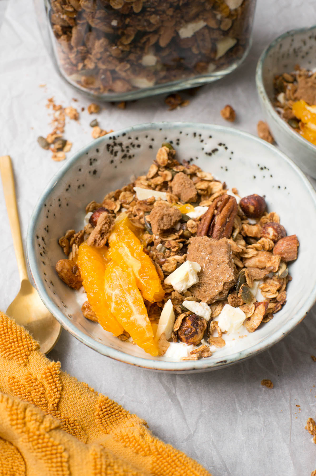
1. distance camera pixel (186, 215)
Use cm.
Roughly 33.1 cm
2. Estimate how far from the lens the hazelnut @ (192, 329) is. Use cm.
Roughly 29.7 cm
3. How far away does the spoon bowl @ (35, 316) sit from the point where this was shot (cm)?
Roughly 33.2 cm
